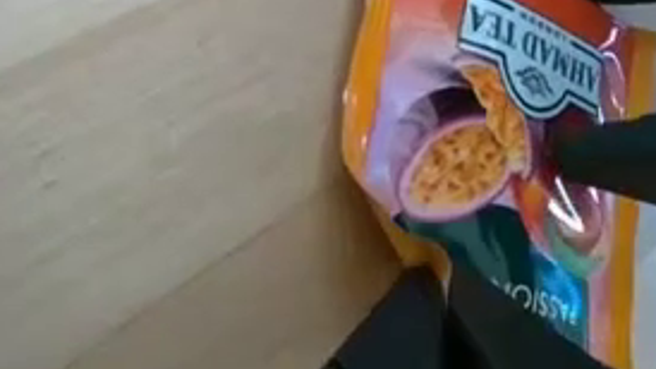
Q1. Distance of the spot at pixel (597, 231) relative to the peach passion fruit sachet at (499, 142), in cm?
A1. 2.9 cm

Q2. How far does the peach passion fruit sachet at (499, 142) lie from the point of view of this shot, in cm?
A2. 13.2 cm

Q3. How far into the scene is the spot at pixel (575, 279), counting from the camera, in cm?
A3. 13.8 cm

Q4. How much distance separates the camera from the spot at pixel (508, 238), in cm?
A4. 13.0 cm

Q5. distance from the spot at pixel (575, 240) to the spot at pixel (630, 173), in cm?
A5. 1.5 cm

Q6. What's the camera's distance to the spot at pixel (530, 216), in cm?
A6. 13.4 cm

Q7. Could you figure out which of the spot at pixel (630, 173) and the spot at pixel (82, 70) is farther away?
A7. The spot at pixel (630, 173)

